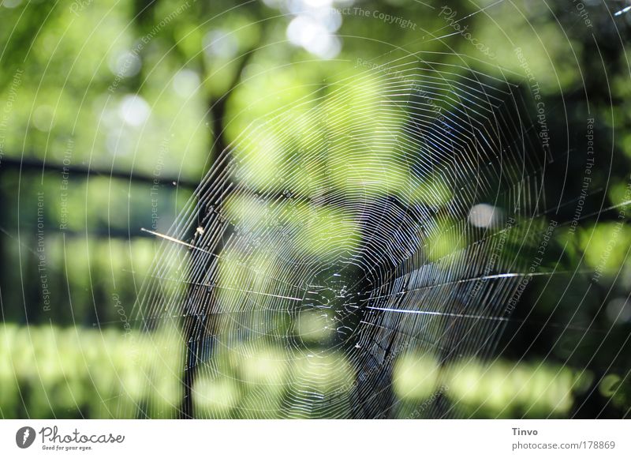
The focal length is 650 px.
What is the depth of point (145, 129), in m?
0.43
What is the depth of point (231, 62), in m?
0.44
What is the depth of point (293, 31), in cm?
44.3
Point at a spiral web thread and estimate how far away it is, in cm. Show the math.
Location: (355, 246)
Opposite edges: (150, 407), (525, 117)
Apparent size = √((525 - 150)² + (407 - 117)²) = 474 px
True size ≈ 33.0 cm
Distance from the camera = focal length · true size / apparent size = 650 · 33.0 / 474 = 45.3 cm
